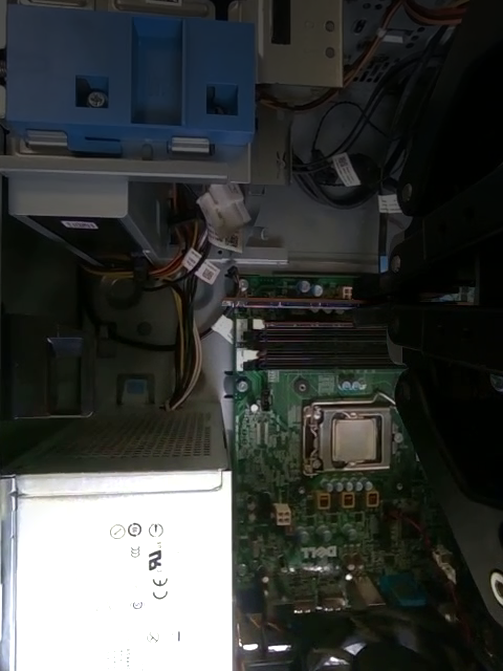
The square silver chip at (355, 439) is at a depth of 30 centimetres.
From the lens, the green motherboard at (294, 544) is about 30 centimetres away.
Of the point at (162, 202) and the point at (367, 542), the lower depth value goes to the point at (162, 202).
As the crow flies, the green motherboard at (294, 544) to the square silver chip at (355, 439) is 9 centimetres.
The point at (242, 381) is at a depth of 30 centimetres.
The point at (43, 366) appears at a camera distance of 15 centimetres.
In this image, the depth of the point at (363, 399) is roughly 31 centimetres.
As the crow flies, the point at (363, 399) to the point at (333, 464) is 5 centimetres.
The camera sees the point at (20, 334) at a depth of 14 centimetres.
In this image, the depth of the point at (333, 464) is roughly 30 centimetres.
